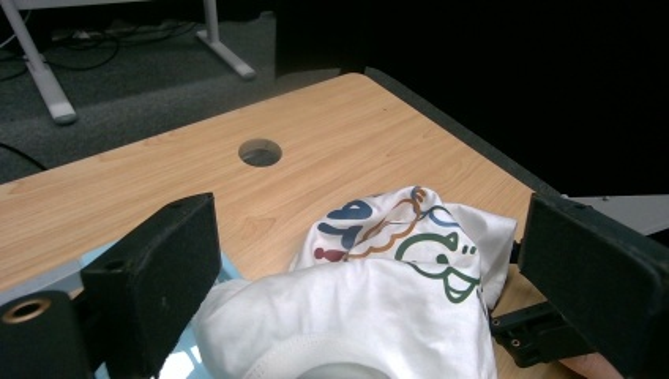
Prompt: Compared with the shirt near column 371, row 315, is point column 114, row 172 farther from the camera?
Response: yes

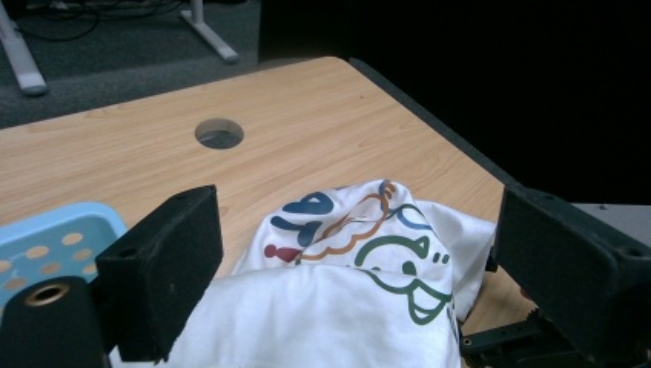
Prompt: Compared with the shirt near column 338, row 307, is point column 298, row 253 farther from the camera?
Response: yes

